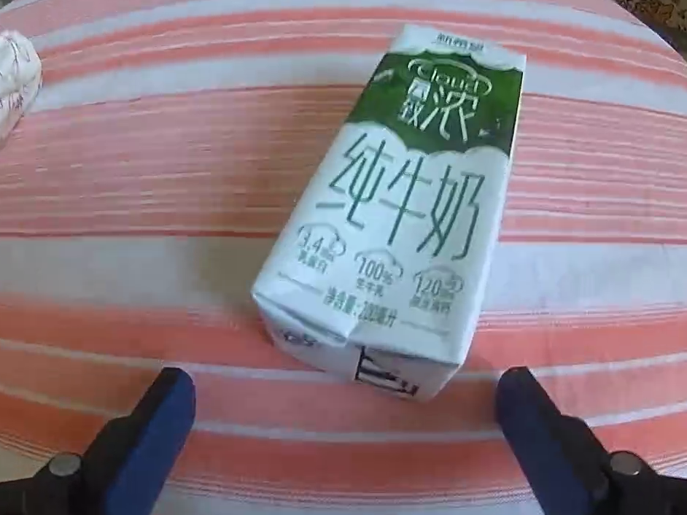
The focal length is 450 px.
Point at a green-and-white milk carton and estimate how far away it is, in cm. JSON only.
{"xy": [402, 211], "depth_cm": 11.4}
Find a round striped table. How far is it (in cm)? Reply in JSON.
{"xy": [133, 152], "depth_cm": 17.9}
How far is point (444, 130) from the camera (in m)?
0.13
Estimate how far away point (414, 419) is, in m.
0.12
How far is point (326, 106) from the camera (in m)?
0.19
